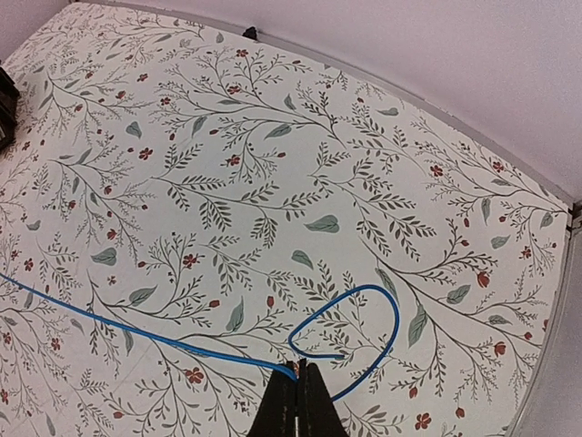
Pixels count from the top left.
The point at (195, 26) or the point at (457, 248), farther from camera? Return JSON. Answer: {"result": "point at (195, 26)"}
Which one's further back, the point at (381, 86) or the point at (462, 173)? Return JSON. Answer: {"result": "point at (381, 86)"}
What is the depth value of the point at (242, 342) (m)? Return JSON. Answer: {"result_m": 0.251}
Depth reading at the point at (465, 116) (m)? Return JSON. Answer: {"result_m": 0.349}
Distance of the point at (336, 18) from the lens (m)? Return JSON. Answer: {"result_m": 0.339}
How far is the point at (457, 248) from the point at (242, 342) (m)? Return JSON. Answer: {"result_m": 0.225}
